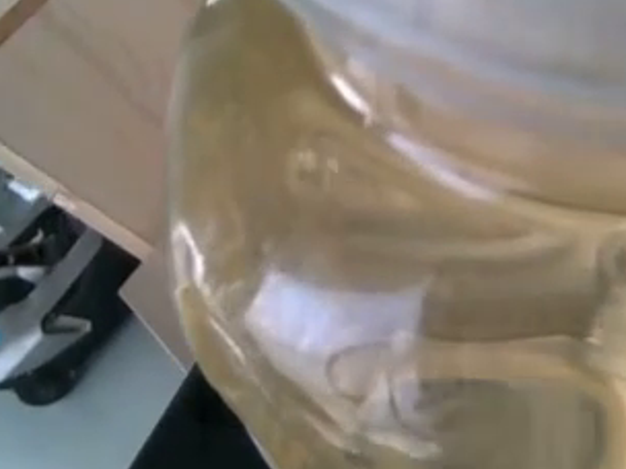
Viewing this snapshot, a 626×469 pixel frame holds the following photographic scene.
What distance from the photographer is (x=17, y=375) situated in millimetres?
1790

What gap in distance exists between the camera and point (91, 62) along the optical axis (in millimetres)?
745

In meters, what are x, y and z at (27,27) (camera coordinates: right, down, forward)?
(-0.264, -0.197, 0.710)

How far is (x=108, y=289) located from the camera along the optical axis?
1.875 metres

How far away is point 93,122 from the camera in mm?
771

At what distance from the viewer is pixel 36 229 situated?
2.000 meters

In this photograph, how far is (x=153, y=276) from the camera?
0.807 meters

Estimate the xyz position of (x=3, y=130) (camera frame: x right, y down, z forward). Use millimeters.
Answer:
(-298, -102, 739)

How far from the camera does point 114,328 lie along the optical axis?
75.94 inches

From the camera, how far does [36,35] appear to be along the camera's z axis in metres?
0.714

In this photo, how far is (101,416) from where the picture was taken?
70.64 inches
